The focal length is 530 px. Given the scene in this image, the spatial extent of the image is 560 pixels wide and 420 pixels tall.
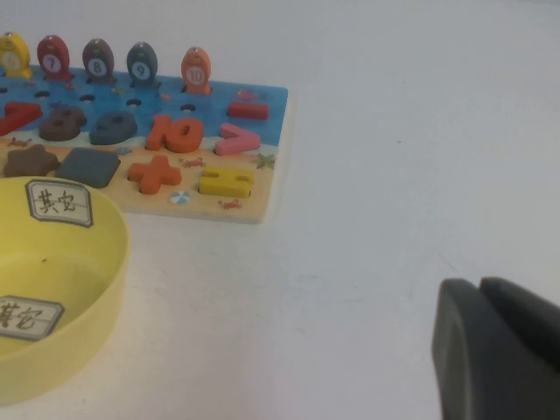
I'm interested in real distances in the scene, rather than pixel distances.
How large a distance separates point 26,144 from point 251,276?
202mm

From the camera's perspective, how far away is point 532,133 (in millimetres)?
423

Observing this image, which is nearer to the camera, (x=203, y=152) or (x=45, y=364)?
(x=45, y=364)

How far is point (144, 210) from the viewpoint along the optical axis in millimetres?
338

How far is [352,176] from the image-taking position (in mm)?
375

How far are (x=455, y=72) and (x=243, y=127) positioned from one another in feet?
0.75

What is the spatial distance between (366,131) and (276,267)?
170 millimetres

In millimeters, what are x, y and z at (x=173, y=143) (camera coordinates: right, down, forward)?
(-71, -52, 378)

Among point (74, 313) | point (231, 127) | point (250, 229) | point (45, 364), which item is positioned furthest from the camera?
point (231, 127)

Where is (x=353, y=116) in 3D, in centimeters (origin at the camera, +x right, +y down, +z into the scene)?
(6.7, -8.3, 44.3)

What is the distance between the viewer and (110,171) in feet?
1.16

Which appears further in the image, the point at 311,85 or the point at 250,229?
the point at 311,85

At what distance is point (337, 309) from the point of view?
0.923 feet

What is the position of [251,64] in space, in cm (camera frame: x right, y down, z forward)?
(-2.1, -14.9, 51.8)

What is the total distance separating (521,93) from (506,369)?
460 millimetres

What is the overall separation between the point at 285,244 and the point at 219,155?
98 millimetres

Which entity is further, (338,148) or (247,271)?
(338,148)

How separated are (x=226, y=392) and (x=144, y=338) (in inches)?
2.07

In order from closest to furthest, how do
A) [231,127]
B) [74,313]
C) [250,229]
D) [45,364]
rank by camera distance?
[45,364] < [74,313] < [250,229] < [231,127]

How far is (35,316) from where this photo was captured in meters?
0.27

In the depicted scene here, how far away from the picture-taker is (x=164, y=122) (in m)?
0.40

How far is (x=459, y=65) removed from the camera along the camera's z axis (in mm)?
522

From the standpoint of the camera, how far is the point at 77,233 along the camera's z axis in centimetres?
29.6
